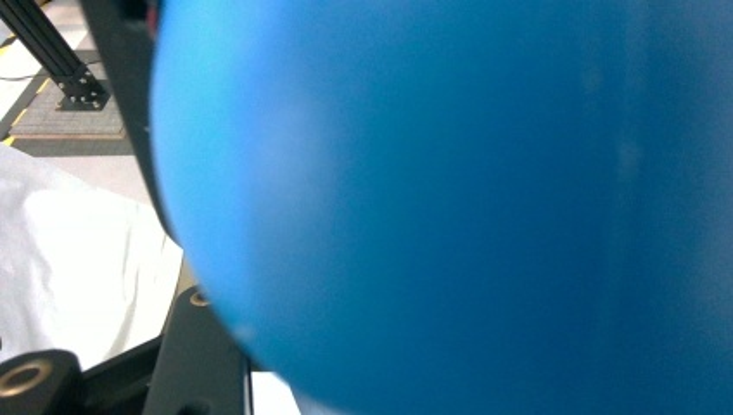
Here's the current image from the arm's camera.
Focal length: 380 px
For this image, determine the depth of the point at column 478, row 90.
Answer: 4.4 cm.
What is the depth value of the point at column 471, row 192?
Answer: 4.8 cm.
What's the spatial distance between the point at column 154, row 287 and the point at column 471, row 192?
Answer: 41.2 cm.
Tell me how far into the scene the point at column 80, row 286 sits, measured from the camera.
Answer: 32.6 cm.
What distance is the point at column 90, row 236 from the camera at?
Answer: 35.8 cm.
